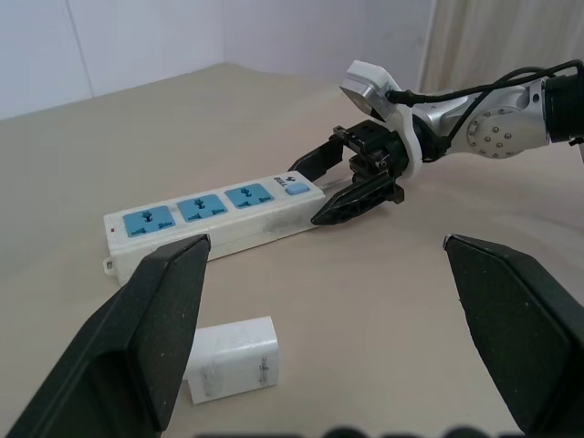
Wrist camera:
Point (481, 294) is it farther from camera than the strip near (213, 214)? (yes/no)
No
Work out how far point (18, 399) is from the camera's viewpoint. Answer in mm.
About 180 mm
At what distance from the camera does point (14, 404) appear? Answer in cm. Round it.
About 18 cm
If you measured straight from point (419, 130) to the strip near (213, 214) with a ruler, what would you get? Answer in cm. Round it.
About 19 cm
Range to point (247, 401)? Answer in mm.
About 182 mm
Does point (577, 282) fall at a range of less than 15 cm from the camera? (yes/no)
No
